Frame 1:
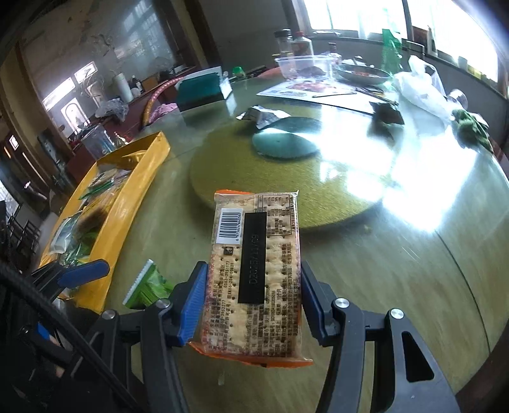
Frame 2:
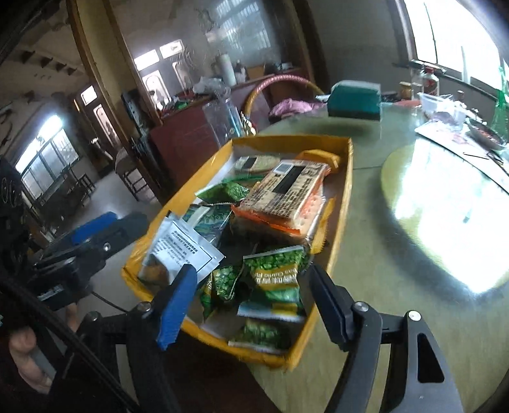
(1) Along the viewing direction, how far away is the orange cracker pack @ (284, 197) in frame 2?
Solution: approximately 17.3 cm
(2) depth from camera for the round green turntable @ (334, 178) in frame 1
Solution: approximately 20.9 cm
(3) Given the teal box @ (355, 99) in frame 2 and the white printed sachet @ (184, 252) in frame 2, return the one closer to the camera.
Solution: the white printed sachet
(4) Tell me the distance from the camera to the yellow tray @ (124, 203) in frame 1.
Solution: approximately 21.4 cm
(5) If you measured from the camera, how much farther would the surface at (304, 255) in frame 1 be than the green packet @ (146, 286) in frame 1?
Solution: approximately 3.1 cm
